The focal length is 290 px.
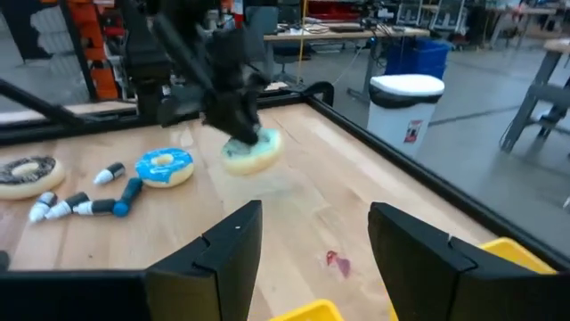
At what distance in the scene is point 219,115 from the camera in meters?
0.34

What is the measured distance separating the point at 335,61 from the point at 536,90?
2809mm

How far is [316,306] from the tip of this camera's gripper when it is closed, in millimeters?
147

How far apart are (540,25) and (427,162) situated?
4.53 meters

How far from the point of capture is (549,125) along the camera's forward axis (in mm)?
2260

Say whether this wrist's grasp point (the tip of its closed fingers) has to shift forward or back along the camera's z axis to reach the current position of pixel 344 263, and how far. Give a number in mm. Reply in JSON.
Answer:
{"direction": "forward", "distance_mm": 217}

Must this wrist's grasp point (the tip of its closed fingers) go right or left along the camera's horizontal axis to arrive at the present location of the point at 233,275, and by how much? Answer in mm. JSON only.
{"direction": "left", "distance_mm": 24}

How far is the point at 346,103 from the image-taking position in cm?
308.8

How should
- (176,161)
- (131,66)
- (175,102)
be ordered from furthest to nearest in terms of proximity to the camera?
(131,66) > (176,161) > (175,102)

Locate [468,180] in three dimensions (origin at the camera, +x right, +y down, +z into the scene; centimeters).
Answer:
(125.5, 12.4, 196.8)

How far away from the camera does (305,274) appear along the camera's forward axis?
12.28 inches

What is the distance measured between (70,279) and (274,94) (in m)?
0.74

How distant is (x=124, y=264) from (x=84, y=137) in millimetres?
361

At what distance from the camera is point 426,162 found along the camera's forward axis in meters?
2.15

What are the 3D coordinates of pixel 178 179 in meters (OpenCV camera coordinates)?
(-0.162, 0.026, 0.430)

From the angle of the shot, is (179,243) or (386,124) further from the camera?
(386,124)

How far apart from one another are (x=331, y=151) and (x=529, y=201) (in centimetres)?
191.2

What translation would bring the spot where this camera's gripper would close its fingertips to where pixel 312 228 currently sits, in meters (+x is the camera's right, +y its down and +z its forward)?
(0.022, 0.067, 0.261)

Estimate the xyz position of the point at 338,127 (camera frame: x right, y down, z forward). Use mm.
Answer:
(115, -78, 636)

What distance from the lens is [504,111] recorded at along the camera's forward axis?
3095 mm

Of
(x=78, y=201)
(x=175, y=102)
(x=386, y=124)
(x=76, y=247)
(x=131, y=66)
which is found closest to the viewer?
(x=175, y=102)

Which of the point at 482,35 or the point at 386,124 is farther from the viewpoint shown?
the point at 482,35

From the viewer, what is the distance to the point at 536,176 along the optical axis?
6.616 ft

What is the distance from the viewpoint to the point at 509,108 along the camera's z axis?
3.16m

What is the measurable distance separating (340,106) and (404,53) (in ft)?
2.71

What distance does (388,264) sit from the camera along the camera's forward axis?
0.09 meters

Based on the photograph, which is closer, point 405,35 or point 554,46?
point 554,46
